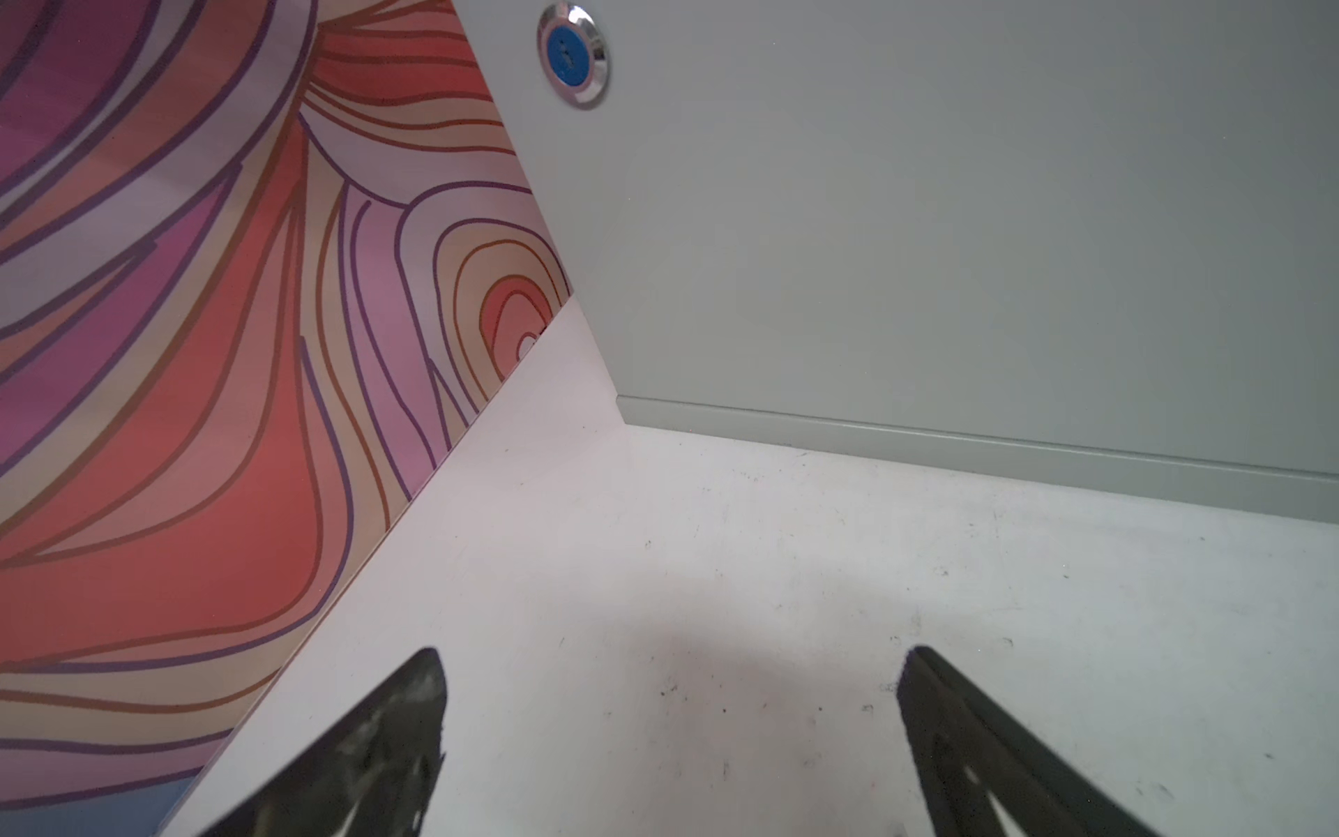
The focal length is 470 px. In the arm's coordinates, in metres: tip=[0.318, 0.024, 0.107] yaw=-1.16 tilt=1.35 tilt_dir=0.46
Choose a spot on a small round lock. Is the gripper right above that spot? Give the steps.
Small round lock: pixel (575, 54)
Going straight down, the gripper lands at: (729, 807)
Gap right in the image: about -0.012 m
Gap up in the image: about 0.147 m
Image right, in the arm's axes = (cos(yaw), sin(yaw)) = (cos(-1.16), sin(-1.16)) = (0.399, -0.917)
Image up, in the arm's axes = (-sin(yaw), cos(yaw)) = (0.917, 0.399)
Move = gap right * image right + gap up * image up = -0.012 * (0.399, -0.917) + 0.147 * (0.917, 0.399) = (0.130, 0.070) m
New position = tip + move = (0.318, 0.024) + (0.130, 0.070) = (0.448, 0.094) m
Length of the move = sqrt(0.130^2 + 0.070^2) = 0.148 m
Lined up (within 0.02 m)? 0.148 >= 0.02, so no
